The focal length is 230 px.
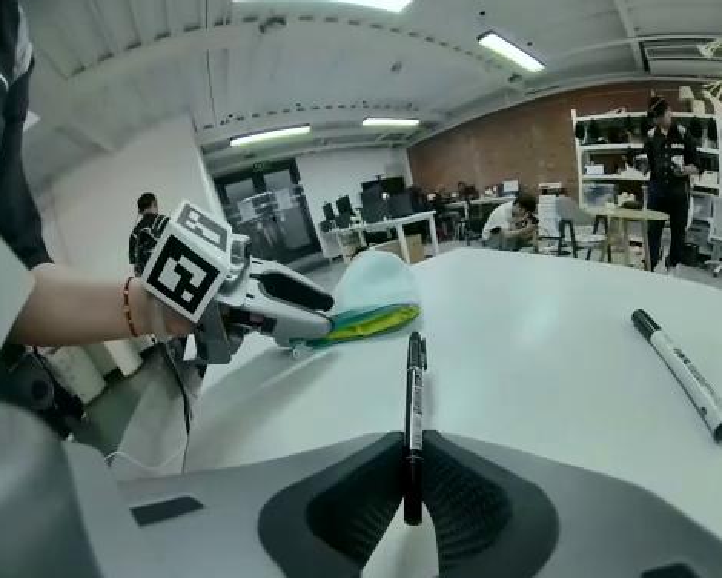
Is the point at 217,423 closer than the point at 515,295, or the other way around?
the point at 217,423

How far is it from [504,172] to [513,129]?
0.860m

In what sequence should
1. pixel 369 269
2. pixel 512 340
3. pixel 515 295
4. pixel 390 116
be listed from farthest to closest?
pixel 390 116, pixel 369 269, pixel 515 295, pixel 512 340

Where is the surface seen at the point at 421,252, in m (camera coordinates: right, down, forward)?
(0.771, -0.481, 2.942)

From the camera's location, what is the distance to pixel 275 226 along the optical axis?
17.414ft

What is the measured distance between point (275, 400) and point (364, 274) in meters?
0.218

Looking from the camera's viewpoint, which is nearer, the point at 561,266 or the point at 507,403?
the point at 507,403

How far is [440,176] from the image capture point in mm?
5383

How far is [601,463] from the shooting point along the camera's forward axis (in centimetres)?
6.0

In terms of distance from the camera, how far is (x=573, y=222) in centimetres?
141.5

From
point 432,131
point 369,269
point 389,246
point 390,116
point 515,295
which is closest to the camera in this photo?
point 515,295

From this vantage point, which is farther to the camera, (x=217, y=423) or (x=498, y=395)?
(x=217, y=423)

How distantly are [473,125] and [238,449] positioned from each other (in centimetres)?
585.8

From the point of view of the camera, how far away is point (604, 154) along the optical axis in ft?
6.665

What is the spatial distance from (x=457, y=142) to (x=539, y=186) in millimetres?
2309

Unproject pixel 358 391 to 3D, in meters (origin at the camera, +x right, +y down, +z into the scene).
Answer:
(-0.004, 0.089, 0.194)

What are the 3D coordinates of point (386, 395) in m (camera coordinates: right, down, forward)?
(0.019, 0.087, 0.177)

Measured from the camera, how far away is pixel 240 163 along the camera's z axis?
13.683ft

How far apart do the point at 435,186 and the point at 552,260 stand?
20.069 ft

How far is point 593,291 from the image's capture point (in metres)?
0.206

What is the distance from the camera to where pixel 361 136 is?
5123mm

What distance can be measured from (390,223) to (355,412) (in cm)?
271.7

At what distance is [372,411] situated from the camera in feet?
0.547
